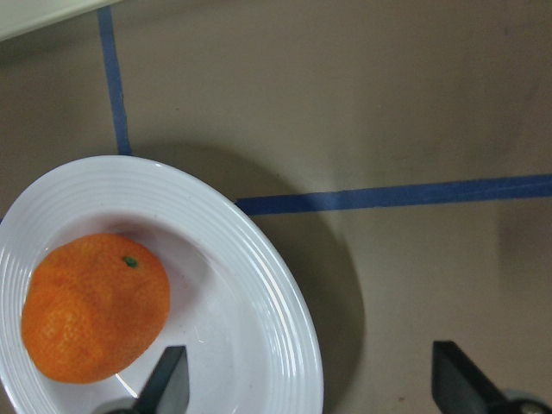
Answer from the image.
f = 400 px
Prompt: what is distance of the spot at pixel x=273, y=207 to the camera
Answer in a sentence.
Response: The distance between the lens and the spot at pixel x=273, y=207 is 21.6cm.

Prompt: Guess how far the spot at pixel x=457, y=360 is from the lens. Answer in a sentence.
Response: The spot at pixel x=457, y=360 has a depth from the camera of 12.7cm.

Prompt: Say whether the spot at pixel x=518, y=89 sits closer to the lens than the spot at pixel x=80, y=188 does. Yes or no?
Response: yes

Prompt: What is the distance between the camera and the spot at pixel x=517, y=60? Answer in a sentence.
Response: Seen from the camera, the spot at pixel x=517, y=60 lies at a depth of 16.9cm.

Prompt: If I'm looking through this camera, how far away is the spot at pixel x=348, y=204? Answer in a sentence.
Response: In camera coordinates, the spot at pixel x=348, y=204 has a depth of 20.2cm.

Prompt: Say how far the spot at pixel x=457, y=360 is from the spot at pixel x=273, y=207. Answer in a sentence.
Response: The segment joining the spot at pixel x=457, y=360 and the spot at pixel x=273, y=207 has a length of 11.7cm.

